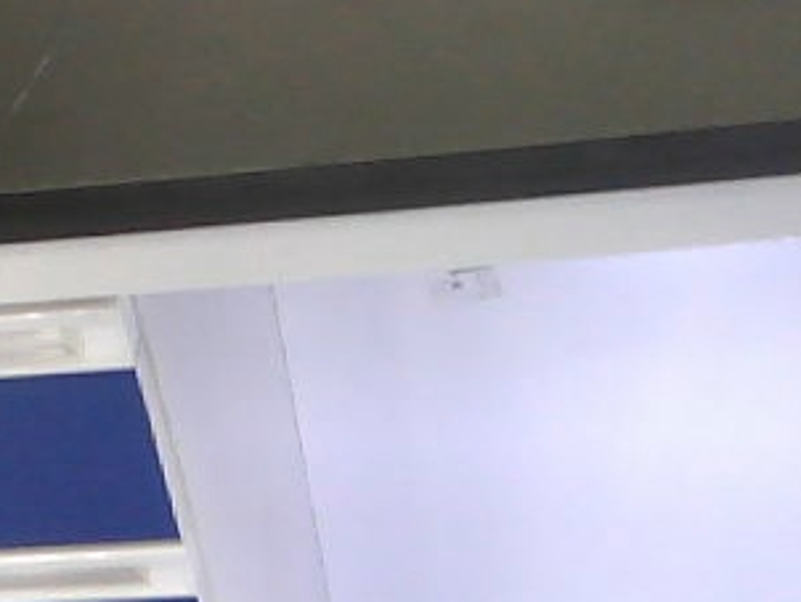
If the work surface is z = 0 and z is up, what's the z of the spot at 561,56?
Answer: Approx. 0.0 inches
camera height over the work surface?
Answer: Approx. 9.0 inches
